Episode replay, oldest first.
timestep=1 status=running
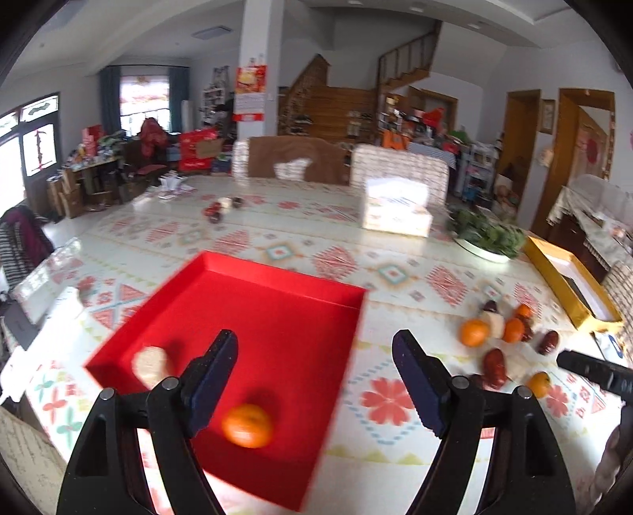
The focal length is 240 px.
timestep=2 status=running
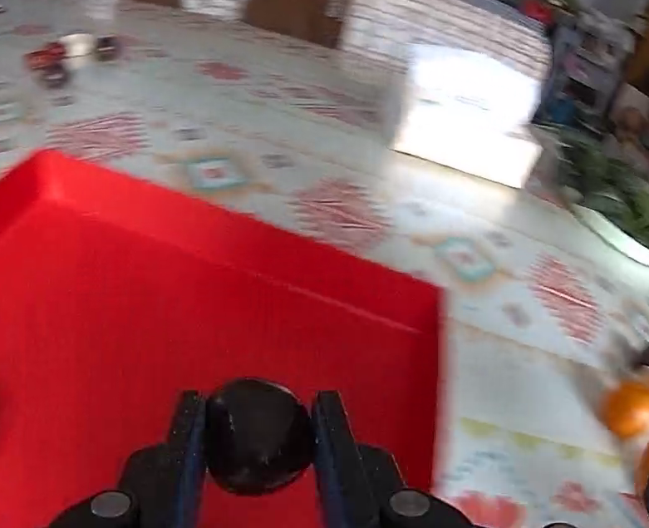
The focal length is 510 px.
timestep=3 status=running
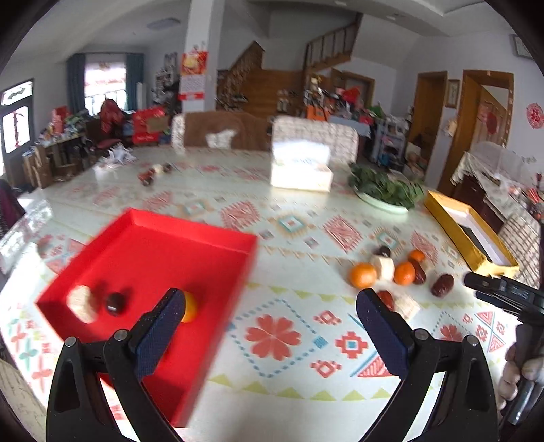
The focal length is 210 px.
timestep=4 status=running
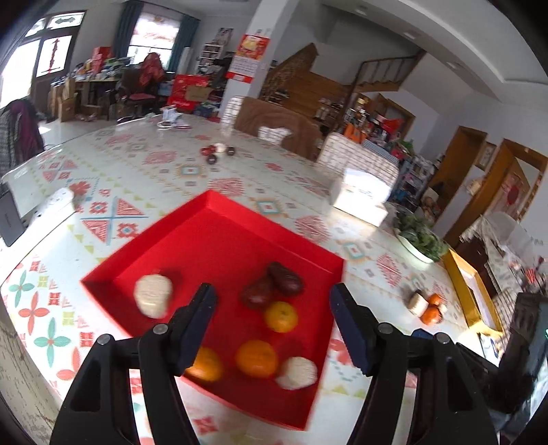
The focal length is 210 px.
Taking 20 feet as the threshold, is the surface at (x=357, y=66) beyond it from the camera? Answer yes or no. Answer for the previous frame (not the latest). no
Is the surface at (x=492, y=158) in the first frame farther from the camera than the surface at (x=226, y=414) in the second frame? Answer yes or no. yes
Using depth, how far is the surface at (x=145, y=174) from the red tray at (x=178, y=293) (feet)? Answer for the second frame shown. about 0.4 feet
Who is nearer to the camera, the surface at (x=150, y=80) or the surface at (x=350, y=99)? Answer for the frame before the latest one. the surface at (x=350, y=99)
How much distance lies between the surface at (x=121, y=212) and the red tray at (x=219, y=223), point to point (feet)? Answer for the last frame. about 0.5 feet
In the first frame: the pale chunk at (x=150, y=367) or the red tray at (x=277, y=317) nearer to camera the pale chunk
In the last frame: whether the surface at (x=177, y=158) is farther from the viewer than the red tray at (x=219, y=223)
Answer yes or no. yes
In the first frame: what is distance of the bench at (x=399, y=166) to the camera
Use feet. about 2.9 feet
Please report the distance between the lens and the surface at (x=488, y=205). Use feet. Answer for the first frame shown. about 9.8 feet
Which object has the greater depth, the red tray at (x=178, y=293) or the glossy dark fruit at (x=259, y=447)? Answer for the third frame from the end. the red tray
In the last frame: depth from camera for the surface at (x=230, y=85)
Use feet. about 7.1 feet
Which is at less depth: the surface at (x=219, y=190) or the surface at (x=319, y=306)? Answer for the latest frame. the surface at (x=319, y=306)
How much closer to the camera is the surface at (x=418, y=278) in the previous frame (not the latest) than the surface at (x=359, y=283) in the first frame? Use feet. 0.3 feet
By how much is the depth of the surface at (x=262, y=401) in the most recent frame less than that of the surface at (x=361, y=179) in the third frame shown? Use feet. 1.1 feet
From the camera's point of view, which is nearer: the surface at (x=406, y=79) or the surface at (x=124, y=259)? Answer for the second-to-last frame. the surface at (x=124, y=259)
